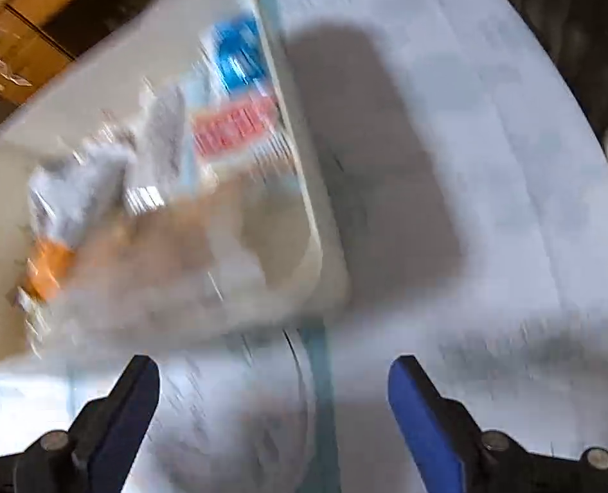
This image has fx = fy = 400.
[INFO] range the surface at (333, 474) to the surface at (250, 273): 13.5 cm.
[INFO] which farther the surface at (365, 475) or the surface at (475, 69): The surface at (475, 69).
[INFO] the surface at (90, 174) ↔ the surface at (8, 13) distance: 112.0 cm.
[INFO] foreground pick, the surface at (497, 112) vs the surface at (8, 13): The surface at (497, 112).
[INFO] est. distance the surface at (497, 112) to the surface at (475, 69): 4.1 cm.
